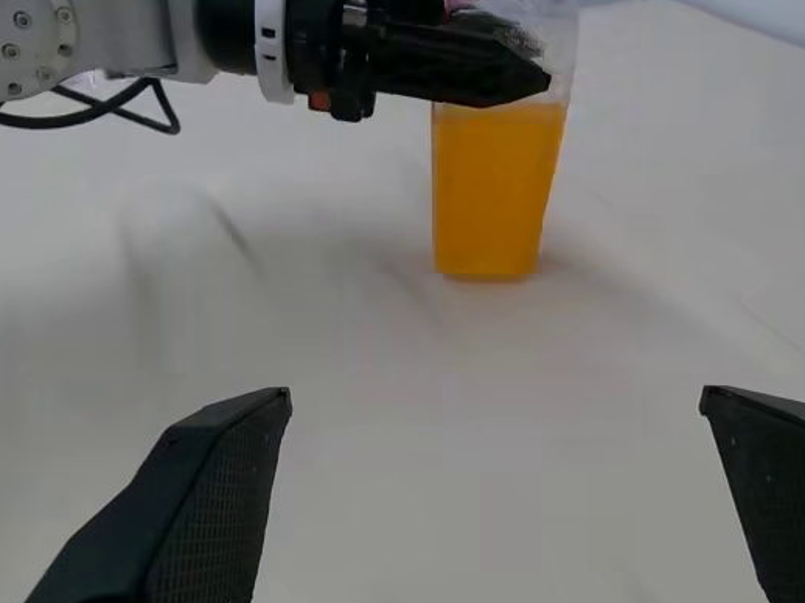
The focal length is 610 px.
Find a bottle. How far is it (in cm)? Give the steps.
Pixel: (496, 154)
Edge pixels: (433, 117), (562, 133)
Apparent size = sqrt((562 - 433)^2 + (133 - 117)^2) = 130 px
Real size: about 5.8 cm
Distance = focal length * real size / apparent size = 610 * 5.8 / 130 = 27.2 cm
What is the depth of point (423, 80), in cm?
24.1
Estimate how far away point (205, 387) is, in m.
0.264
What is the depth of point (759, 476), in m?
0.086
